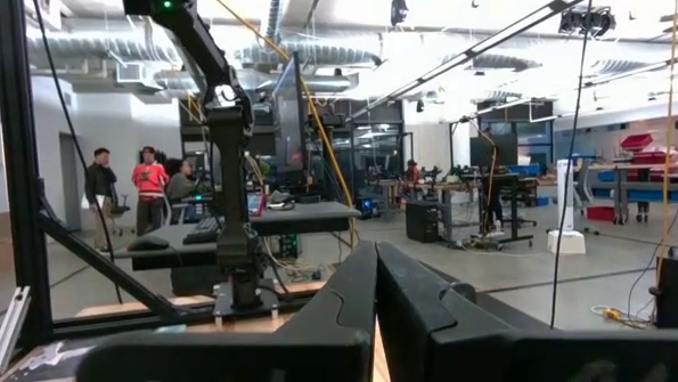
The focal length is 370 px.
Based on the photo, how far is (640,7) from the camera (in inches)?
169.07

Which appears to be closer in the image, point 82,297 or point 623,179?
point 82,297

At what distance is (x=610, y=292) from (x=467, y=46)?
3.513 metres

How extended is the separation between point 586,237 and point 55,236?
19.064 ft

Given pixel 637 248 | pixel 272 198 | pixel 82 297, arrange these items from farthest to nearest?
pixel 637 248, pixel 82 297, pixel 272 198

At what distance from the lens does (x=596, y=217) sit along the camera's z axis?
5.882 metres

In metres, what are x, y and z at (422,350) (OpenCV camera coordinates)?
(0.015, 0.029, 0.065)

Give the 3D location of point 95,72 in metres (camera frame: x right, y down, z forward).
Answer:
(-3.163, -1.539, 4.766)

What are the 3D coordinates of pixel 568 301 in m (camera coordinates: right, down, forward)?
(1.851, 0.892, 2.925)

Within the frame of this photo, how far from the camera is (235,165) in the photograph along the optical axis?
0.703 m

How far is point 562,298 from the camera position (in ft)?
9.861

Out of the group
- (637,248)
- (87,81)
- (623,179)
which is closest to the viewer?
(637,248)

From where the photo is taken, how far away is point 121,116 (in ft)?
16.747

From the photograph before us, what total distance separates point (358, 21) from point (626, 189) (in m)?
4.824

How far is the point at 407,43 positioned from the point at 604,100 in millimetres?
3297

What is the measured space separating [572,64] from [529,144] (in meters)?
1.288

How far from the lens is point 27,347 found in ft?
2.085

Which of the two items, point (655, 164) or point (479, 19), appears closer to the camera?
point (479, 19)

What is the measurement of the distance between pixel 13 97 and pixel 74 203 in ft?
17.170

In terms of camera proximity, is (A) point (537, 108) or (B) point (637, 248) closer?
(B) point (637, 248)

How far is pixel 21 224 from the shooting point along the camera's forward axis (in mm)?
632

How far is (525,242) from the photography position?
4870 millimetres

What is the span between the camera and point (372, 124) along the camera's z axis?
5893mm
